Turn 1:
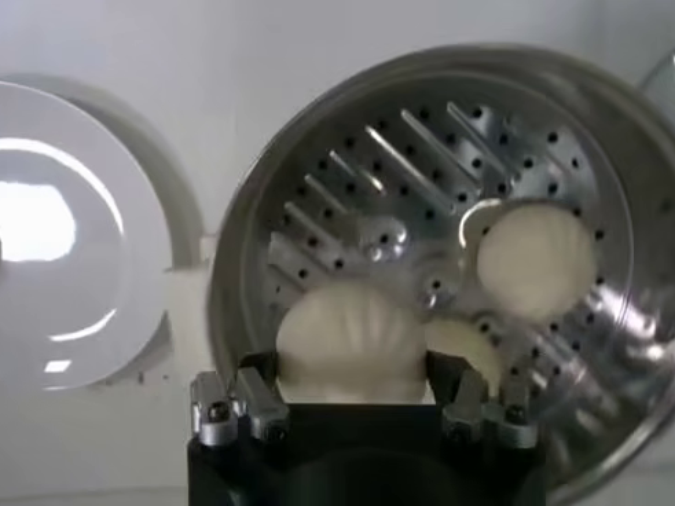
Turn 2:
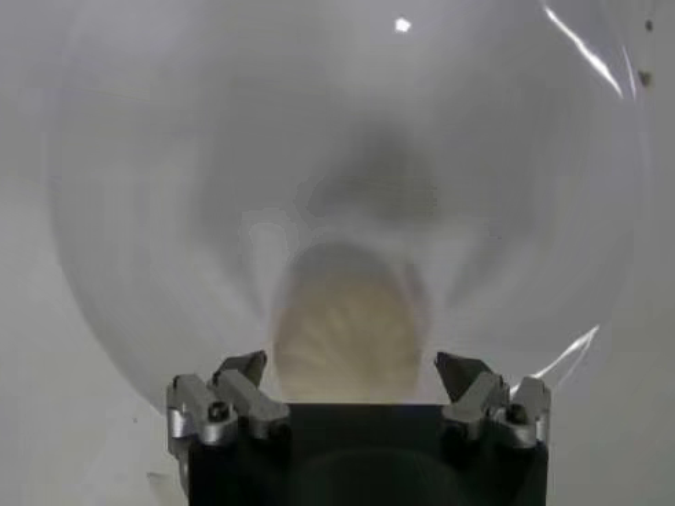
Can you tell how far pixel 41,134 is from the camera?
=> 23.8 cm.
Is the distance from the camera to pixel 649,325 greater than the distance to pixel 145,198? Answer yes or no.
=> Yes.
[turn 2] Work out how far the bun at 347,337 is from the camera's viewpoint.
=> 25.6 cm.
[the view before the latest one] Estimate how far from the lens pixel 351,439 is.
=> 14.8 cm.
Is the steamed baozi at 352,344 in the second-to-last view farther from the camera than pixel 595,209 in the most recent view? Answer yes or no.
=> No.
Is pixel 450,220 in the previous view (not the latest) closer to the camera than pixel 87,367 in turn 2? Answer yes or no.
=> No.
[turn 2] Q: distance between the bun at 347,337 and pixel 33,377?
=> 17.8 cm.
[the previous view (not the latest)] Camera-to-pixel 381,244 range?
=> 32.4 cm.
